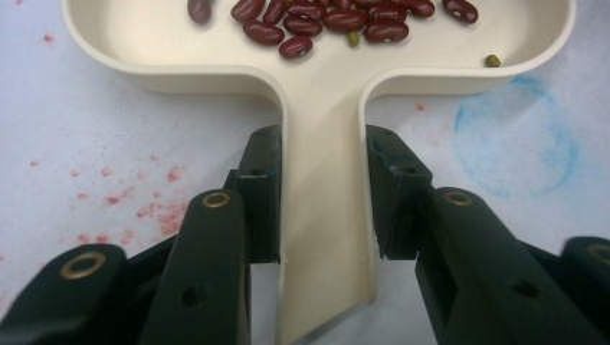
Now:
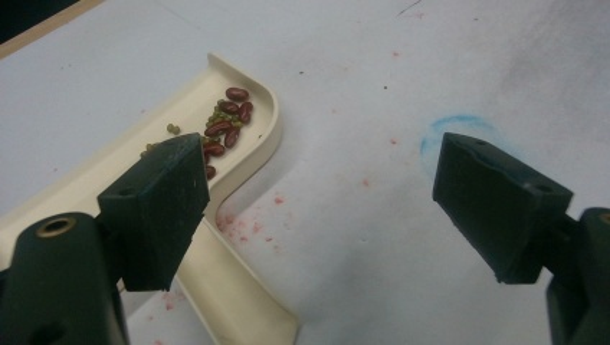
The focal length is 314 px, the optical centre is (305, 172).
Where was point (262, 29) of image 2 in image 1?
out of view
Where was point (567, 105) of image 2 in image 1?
out of view
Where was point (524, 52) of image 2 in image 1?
out of view
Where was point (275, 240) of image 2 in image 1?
hidden
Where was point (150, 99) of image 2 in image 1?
out of view
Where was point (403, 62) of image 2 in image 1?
out of view
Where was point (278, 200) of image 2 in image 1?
hidden
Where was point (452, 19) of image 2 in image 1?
out of view
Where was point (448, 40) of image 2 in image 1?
out of view
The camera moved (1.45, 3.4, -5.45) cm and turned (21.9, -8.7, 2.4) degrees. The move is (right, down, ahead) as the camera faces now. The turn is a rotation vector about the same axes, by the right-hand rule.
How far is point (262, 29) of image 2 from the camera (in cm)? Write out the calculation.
Same point in image 1: out of view, so can't triangulate
Estimated depth ≈ 25.0 cm
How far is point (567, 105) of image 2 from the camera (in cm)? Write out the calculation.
Same point in image 1: out of view, so can't triangulate
Estimated depth ≈ 16.0 cm
